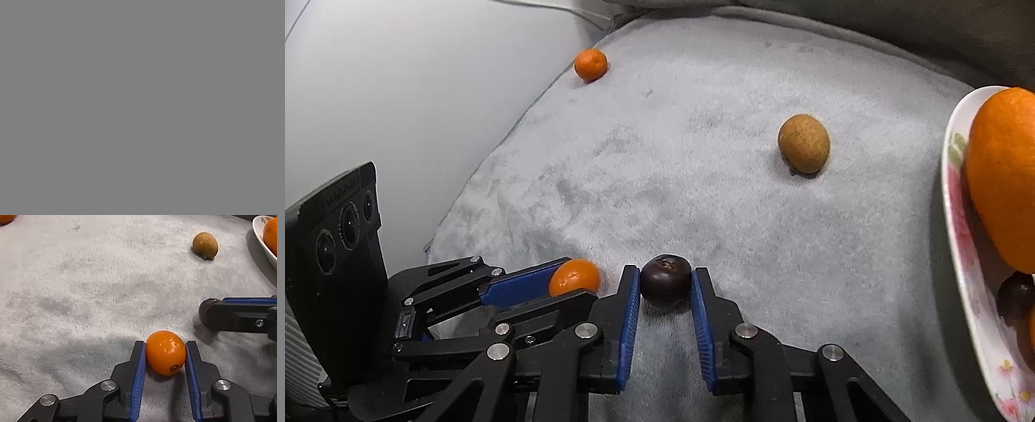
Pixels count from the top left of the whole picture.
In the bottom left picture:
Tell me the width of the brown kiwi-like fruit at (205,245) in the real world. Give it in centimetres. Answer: 3.0 centimetres
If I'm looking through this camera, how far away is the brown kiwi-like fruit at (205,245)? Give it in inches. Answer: 8.1 inches
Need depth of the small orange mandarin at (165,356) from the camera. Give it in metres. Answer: 0.106 metres
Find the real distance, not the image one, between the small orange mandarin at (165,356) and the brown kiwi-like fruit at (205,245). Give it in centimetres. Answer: 13.8 centimetres
